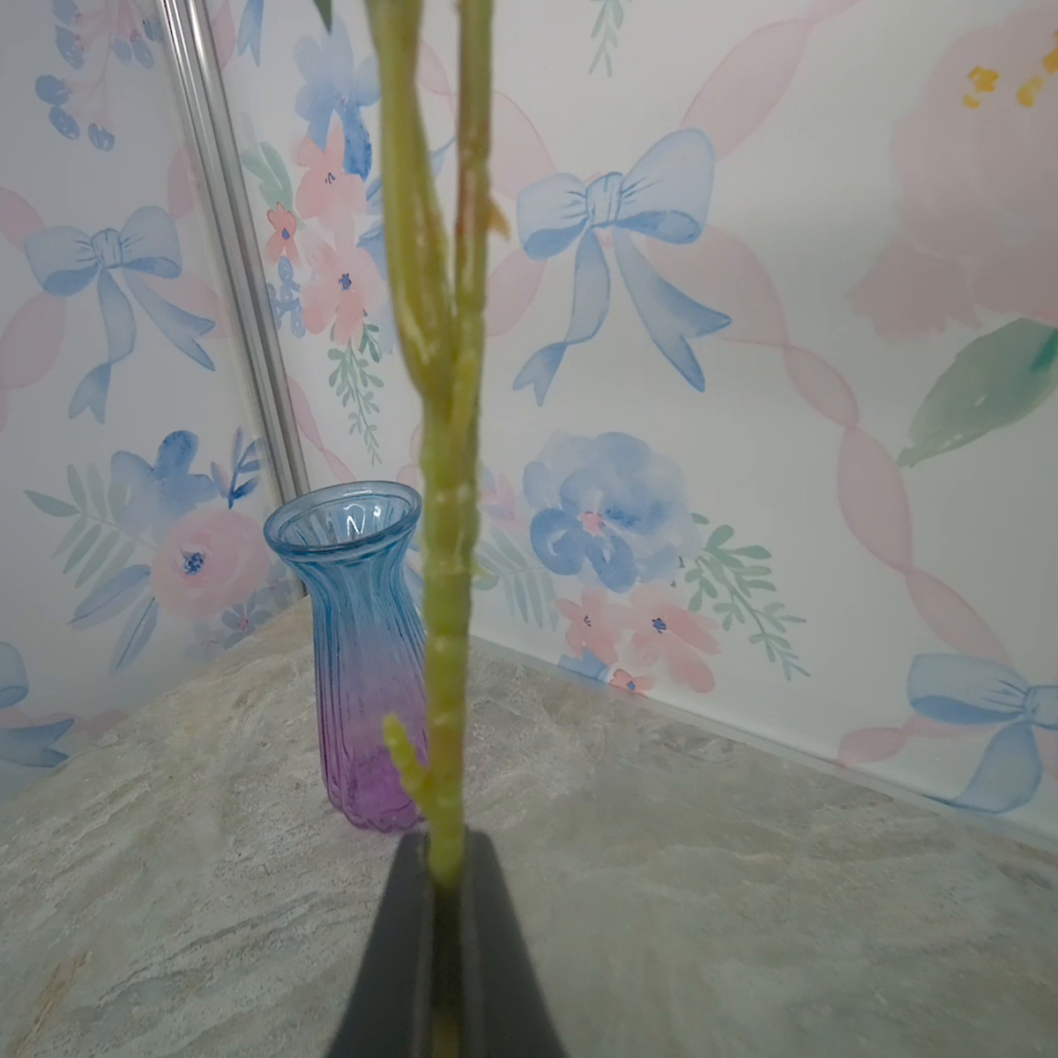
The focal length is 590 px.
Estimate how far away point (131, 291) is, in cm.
57.2
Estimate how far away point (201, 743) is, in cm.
53.6
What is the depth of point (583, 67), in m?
0.394
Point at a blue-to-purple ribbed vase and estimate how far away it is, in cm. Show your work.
Pixel: (368, 659)
Edge pixels: (342, 484), (351, 821)
Size in pixels = sqrt((351 - 342)^2 + (821 - 484)^2) = 337 px
Actual size: about 22.8 cm
Depth = focal length * actual size / size in pixels = 590 * 22.8 / 337 = 39.9 cm
